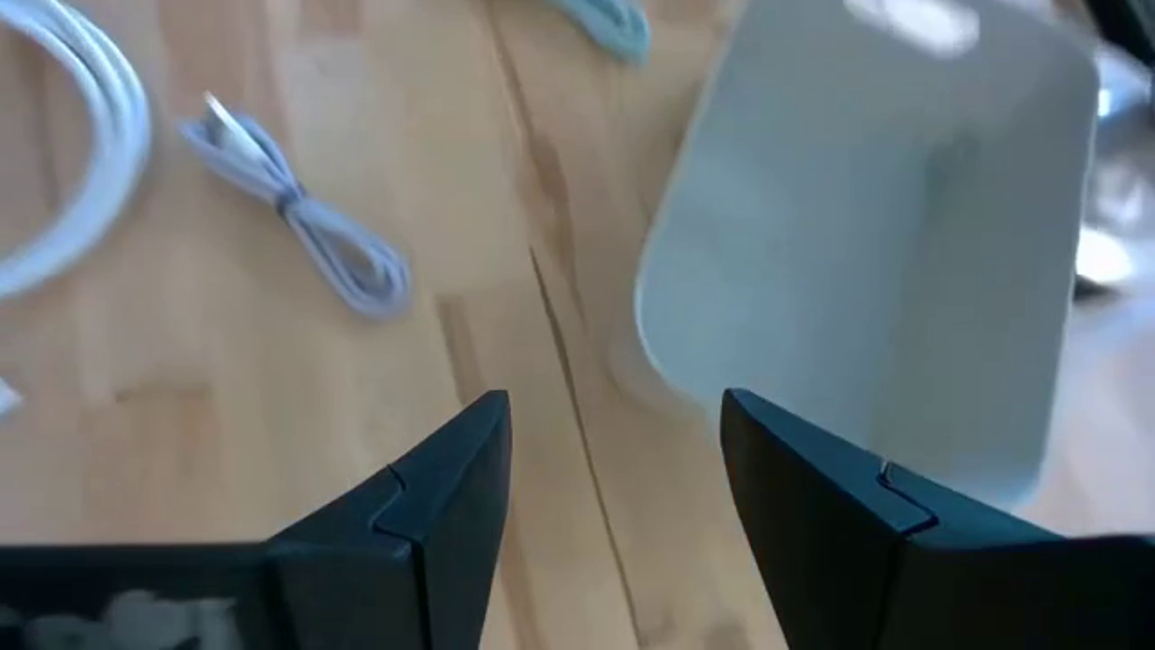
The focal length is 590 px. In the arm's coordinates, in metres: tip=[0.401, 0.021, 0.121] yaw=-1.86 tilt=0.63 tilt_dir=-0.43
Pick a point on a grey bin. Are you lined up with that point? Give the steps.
Grey bin: pixel (867, 253)
Going straight down, the gripper lands at: (569, 452)
Gap right in the picture ≈ 0.141 m
Gap up in the picture ≈ 0.093 m
Picture right, in the arm's axes = (cos(yaw), sin(yaw)) = (cos(-1.86), sin(-1.86)) = (-0.285, -0.958)
Picture up, in the arm's axes = (-sin(yaw), cos(yaw)) = (0.958, -0.285)
Move = gap right · picture right + gap up · picture up = 0.141 · (-0.285, -0.958) + 0.093 · (0.958, -0.285) = (0.049, -0.162) m
New position = tip + move = (0.401, 0.021) + (0.049, -0.162) = (0.450, -0.141) m
Distance to move = √(0.049² + (-0.162)²) = 0.169 m
Lined up (within 0.02 m)? 0.169 ≥ 0.02, so no
